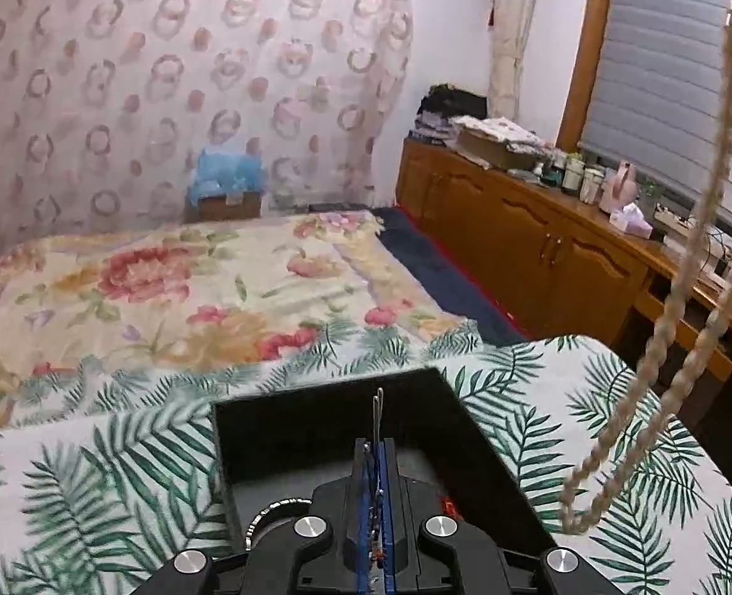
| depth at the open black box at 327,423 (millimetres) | 203 |
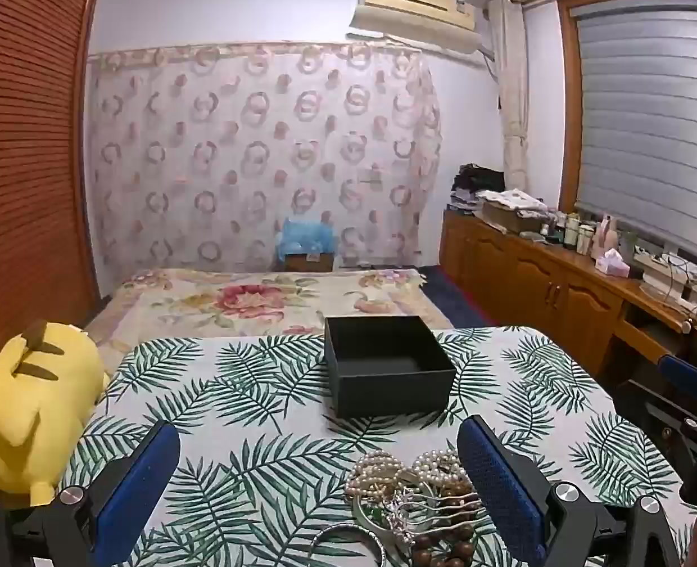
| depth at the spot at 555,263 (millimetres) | 1446 |
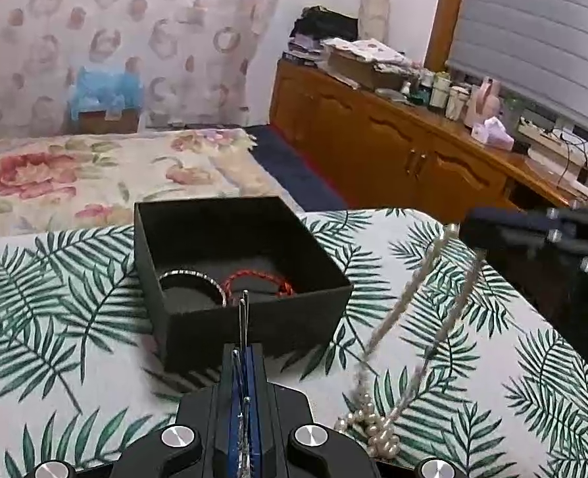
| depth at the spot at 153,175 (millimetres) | 1124 |
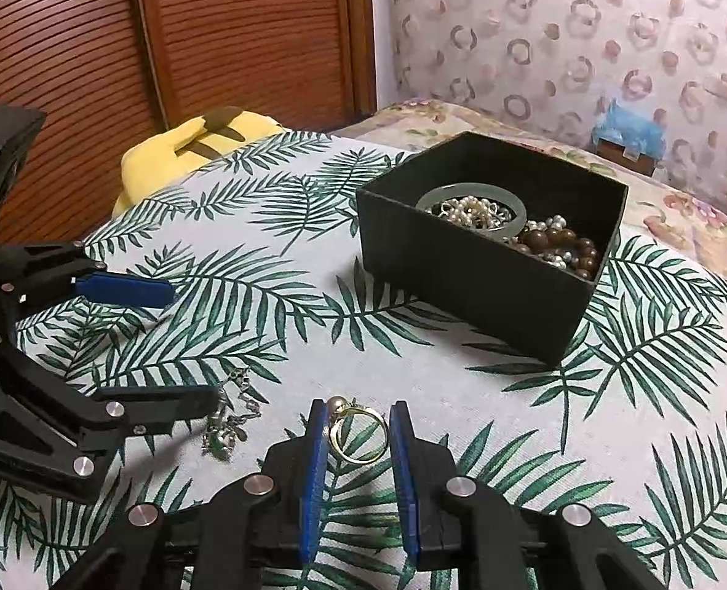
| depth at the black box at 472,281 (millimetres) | 177 |
